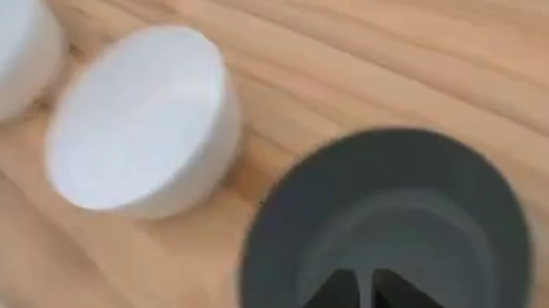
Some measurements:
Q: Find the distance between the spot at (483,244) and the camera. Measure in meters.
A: 0.272 meters
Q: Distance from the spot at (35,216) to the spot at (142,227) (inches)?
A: 4.9 inches
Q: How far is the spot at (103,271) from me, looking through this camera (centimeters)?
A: 41.5 centimeters
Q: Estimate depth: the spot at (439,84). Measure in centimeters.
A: 37.0 centimeters
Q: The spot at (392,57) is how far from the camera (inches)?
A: 15.7 inches
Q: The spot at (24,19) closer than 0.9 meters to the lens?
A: yes
